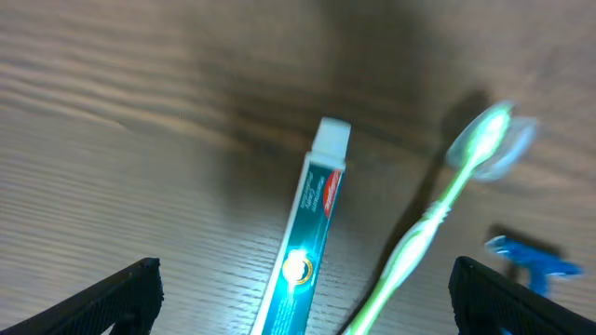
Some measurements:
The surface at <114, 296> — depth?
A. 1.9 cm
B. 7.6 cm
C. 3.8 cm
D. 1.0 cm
B
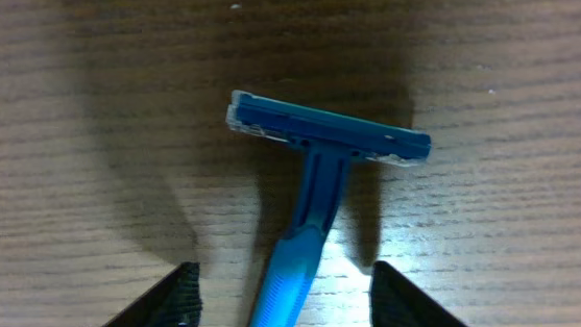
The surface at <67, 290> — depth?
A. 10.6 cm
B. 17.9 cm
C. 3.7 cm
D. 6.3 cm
A
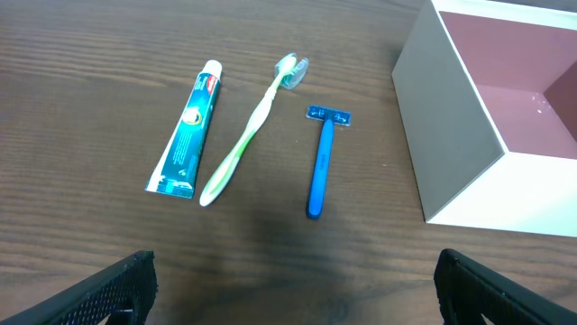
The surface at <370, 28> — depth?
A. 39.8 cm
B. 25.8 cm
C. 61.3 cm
A
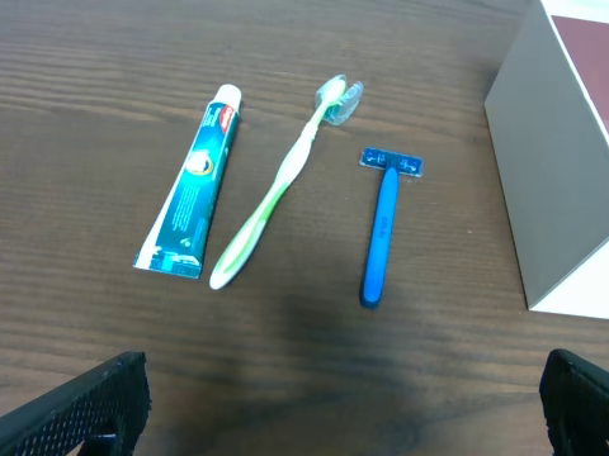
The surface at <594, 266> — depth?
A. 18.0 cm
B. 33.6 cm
A
